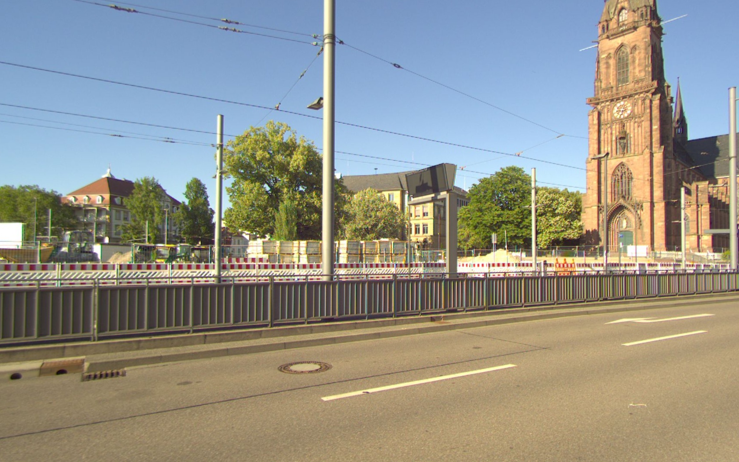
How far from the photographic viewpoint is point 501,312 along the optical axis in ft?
36.4

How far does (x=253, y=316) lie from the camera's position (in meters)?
7.84

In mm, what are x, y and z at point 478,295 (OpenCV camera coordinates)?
(2772, 1590, 10899)

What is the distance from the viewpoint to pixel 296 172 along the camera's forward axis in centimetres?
6165

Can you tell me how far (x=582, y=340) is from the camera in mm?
8017

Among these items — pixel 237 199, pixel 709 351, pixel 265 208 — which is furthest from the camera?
pixel 237 199

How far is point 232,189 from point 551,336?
5998 cm

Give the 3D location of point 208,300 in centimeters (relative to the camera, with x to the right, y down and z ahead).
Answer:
(-285, 117, 743)

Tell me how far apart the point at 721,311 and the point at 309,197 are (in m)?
55.5

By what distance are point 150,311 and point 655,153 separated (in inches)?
3728

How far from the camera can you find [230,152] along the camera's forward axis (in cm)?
6022

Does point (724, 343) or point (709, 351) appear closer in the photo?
point (709, 351)

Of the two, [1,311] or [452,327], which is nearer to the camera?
[1,311]

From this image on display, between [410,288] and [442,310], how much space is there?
1170mm

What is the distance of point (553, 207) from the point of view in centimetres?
8011

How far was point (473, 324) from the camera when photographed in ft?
32.7

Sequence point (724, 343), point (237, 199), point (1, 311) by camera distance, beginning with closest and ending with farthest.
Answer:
point (1, 311) → point (724, 343) → point (237, 199)

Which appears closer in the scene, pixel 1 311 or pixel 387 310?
pixel 1 311

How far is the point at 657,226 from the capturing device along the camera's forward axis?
80329 millimetres

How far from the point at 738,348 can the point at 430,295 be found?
5.52 metres

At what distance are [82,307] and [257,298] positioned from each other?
9.01ft

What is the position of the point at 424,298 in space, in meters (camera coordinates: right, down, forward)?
(1.27, 1.52, 9.91)

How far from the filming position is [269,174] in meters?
62.7
